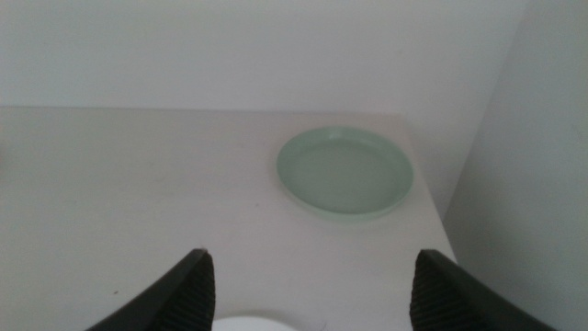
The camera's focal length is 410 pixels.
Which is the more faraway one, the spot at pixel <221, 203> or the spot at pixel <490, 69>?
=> The spot at pixel <490, 69>
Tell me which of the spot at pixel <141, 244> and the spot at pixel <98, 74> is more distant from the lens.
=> The spot at pixel <98, 74>
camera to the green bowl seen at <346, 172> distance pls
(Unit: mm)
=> 586 millimeters
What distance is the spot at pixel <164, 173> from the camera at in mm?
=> 573 millimeters
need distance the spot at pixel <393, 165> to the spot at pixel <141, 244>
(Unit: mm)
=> 352 millimeters
